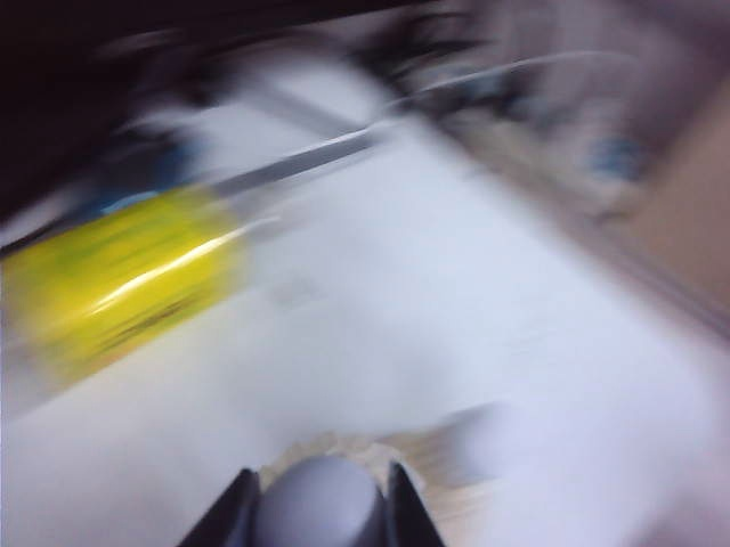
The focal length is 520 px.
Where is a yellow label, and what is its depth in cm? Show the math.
Pixel: (99, 287)
Edge pixels: (92, 221), (158, 334)
Apparent size = sqrt((158 - 92)**2 + (334 - 221)**2) = 131 px
True size ~ 6.2 cm
Distance = focal length * true size / apparent size = 520 * 6.2 / 131 = 24.6 cm
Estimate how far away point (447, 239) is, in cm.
37.7
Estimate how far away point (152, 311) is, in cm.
24.4
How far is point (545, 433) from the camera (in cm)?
29.8
